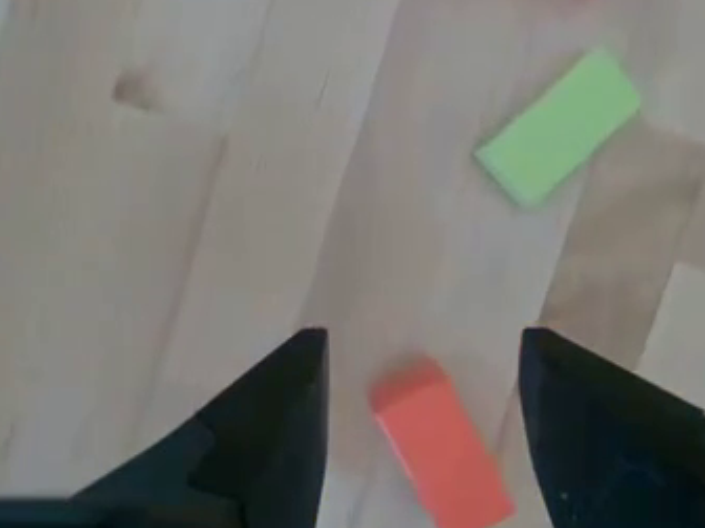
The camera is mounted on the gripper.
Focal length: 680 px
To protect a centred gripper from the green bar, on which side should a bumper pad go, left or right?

right

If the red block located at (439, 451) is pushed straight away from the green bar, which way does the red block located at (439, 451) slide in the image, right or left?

left

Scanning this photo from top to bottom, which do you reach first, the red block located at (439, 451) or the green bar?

the green bar

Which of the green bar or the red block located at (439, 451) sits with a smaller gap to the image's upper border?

the green bar

